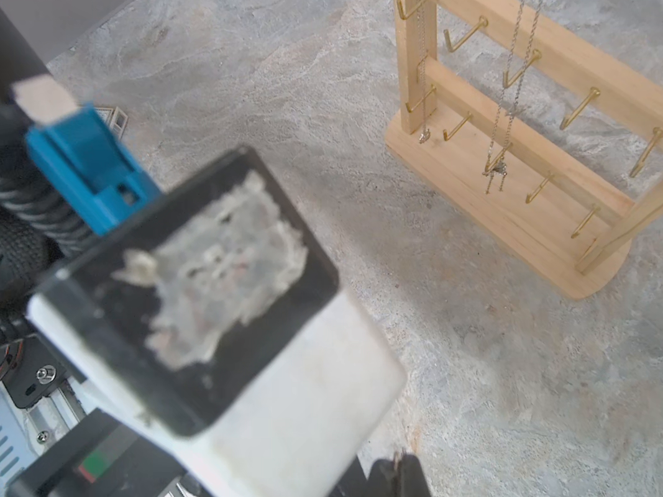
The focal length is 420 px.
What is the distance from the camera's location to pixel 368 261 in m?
0.407

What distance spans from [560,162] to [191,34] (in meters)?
0.471

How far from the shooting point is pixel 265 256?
2.46 inches

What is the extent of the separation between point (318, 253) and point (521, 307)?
346 millimetres

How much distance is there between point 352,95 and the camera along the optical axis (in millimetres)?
469

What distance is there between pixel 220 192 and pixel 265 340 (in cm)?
2.0

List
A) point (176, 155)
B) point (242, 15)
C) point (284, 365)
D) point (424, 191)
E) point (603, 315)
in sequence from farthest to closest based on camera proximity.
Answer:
point (242, 15), point (176, 155), point (424, 191), point (603, 315), point (284, 365)

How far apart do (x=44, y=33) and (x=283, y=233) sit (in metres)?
0.742

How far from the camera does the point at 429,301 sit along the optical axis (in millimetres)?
382

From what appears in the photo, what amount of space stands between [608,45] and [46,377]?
639 millimetres

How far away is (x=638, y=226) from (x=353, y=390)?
0.274 metres

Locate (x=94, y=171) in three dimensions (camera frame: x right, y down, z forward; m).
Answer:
(-0.035, -0.011, 0.070)

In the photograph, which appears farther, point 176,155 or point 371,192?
point 176,155

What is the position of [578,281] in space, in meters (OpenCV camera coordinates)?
(0.219, 0.028, 0.342)

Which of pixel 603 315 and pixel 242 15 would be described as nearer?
pixel 603 315

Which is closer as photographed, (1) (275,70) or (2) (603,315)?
(2) (603,315)

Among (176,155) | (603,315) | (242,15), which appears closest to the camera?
(603,315)

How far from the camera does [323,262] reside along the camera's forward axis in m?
0.066

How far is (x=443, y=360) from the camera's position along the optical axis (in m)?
0.364

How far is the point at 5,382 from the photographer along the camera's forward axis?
43.3 centimetres

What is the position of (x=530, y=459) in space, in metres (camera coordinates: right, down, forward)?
(0.163, 0.161, 0.325)

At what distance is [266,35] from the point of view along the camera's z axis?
52.5 cm

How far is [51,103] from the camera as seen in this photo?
0.071m
